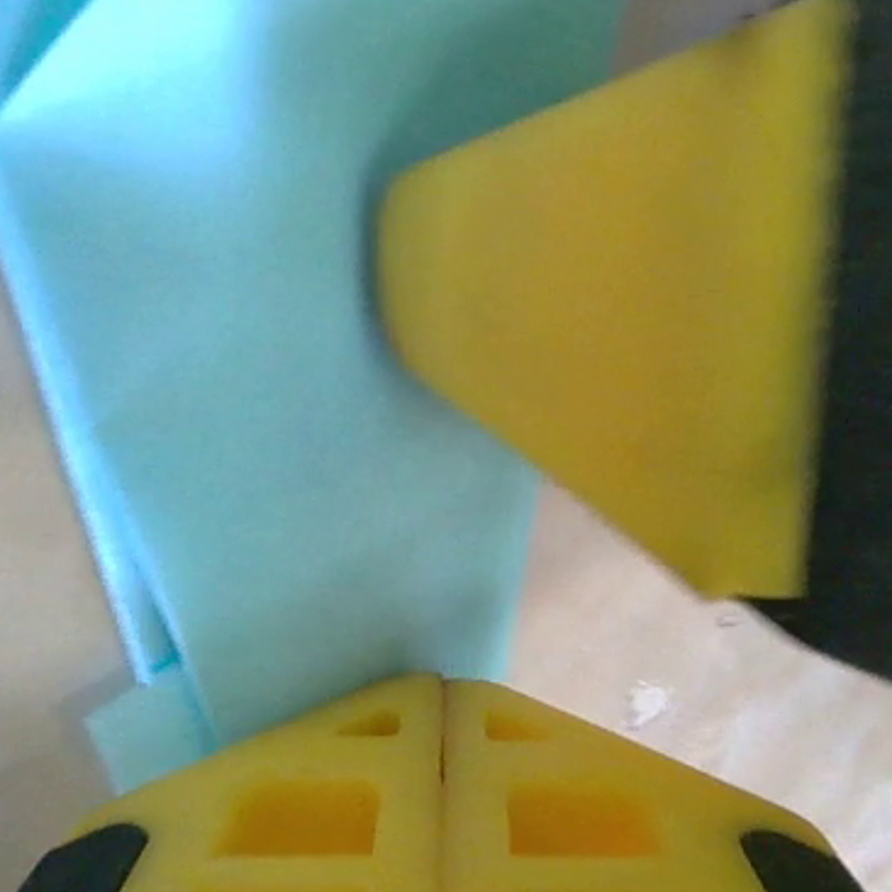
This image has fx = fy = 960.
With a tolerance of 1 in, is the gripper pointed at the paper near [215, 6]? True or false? False
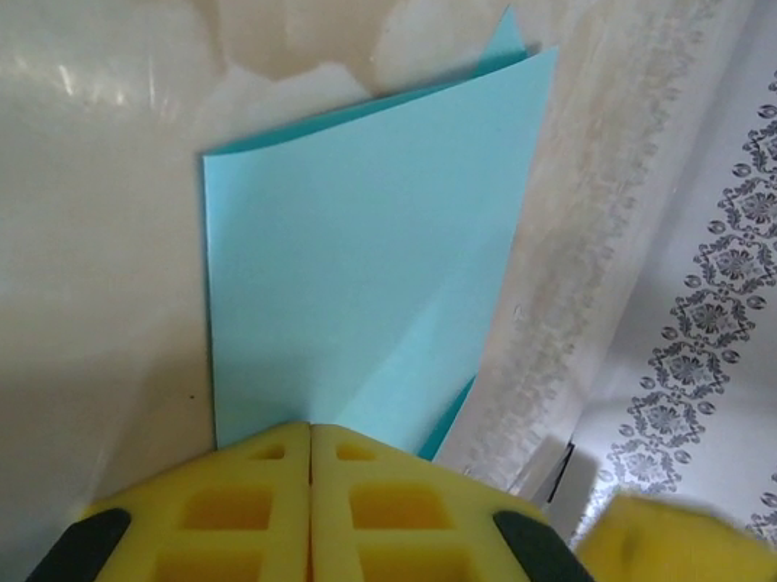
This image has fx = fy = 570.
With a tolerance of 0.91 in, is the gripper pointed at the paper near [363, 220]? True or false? False
